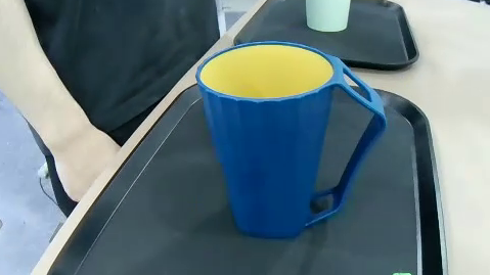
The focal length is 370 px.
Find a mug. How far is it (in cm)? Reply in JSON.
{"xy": [276, 138], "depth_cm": 19.0}
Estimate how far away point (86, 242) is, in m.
0.25
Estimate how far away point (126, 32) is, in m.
0.38
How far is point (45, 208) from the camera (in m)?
1.41
